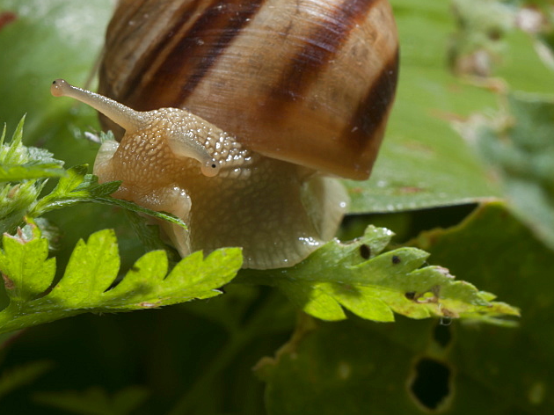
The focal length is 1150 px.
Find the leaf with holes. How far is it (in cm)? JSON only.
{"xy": [380, 283], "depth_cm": 7.5}
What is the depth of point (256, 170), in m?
0.092
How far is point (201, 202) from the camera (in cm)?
8.9
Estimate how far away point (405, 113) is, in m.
0.106
